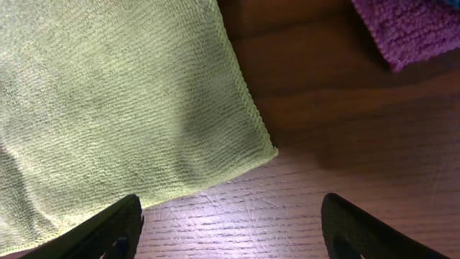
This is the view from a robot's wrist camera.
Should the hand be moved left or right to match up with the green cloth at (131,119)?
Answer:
Easy: left.
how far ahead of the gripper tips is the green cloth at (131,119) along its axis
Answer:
4.5 cm more.
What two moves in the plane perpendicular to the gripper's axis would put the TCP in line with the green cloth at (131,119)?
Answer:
Move the gripper 5.2 cm left and 2.3 cm up.
